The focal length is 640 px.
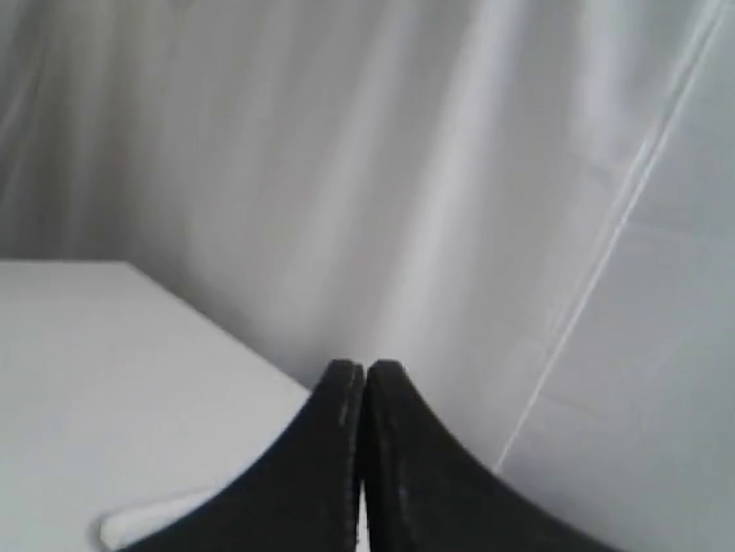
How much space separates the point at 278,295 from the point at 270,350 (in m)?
0.097

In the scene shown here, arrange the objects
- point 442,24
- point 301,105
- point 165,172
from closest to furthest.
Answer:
1. point 442,24
2. point 301,105
3. point 165,172

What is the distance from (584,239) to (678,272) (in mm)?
106

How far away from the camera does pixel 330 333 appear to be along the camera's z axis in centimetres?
101.4

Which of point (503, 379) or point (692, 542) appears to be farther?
point (503, 379)

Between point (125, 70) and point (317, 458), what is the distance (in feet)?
4.592

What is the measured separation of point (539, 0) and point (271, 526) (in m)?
0.835

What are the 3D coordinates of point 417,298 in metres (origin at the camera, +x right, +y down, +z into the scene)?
(0.071, 0.032, 0.917)

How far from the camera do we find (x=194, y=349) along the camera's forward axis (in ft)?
3.251

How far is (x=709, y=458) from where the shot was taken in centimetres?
73.8

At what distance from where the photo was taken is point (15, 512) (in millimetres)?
565

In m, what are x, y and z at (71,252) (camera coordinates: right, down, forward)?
(-0.689, -0.055, 1.496)

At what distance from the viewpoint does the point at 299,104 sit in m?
1.018

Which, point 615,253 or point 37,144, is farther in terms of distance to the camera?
point 37,144

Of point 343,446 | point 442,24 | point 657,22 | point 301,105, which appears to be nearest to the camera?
point 343,446

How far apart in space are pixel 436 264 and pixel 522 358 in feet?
0.555

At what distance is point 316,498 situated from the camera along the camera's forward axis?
7.1cm

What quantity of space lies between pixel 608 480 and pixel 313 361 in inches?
18.11

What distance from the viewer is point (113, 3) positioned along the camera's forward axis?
4.337 feet

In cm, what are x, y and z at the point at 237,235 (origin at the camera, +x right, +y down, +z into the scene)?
(-22.8, -7.2, 112.9)

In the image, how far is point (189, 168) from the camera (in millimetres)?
1199

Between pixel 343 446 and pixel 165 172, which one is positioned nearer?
pixel 343 446

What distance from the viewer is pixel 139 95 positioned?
128.5cm
